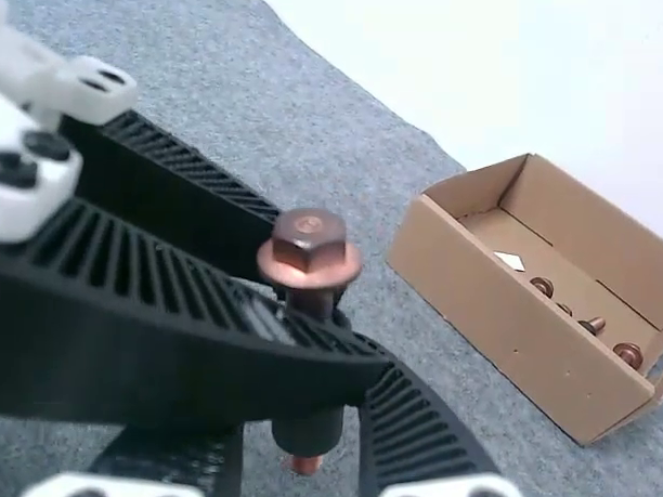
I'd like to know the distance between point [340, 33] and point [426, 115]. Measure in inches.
6.5in

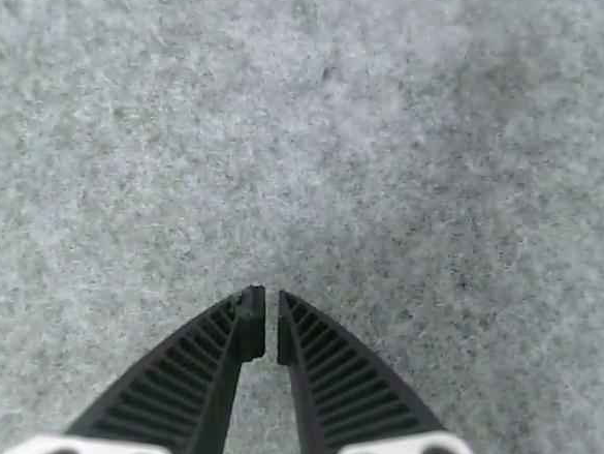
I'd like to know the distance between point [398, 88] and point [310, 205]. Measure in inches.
1.9in

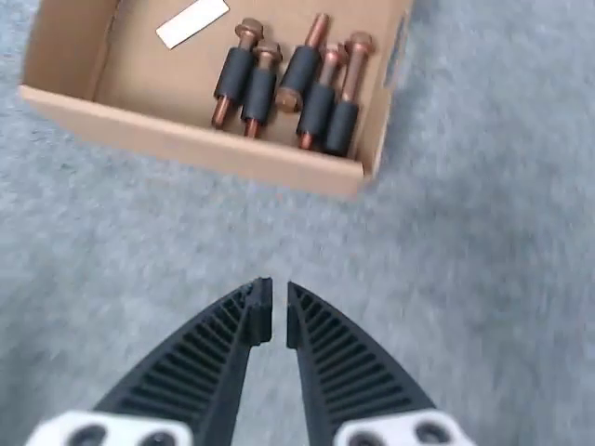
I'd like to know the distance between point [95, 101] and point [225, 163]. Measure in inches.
4.4in

